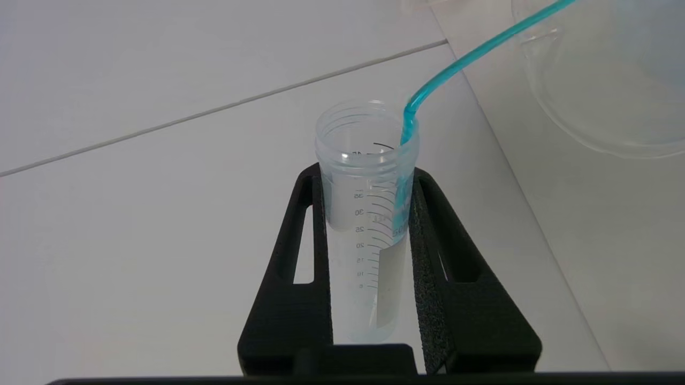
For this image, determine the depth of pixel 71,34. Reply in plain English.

From the look of it, pixel 71,34 is 44.4 cm from the camera.

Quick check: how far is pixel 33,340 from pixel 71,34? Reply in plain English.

Straight-line distance, pixel 33,340 to pixel 71,34: 36.9 cm.

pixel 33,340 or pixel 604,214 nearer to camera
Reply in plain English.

Of pixel 33,340 and pixel 604,214, the camera is closer to pixel 604,214.

